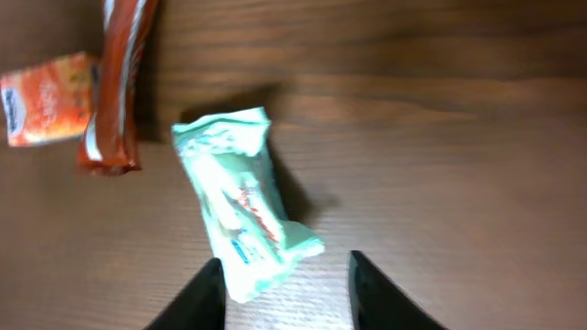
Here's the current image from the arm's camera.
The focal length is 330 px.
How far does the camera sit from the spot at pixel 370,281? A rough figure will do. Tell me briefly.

Depth: 8cm.

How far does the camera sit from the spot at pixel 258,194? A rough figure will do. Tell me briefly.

Depth: 19cm.

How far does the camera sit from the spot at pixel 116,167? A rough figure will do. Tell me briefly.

Depth: 21cm.

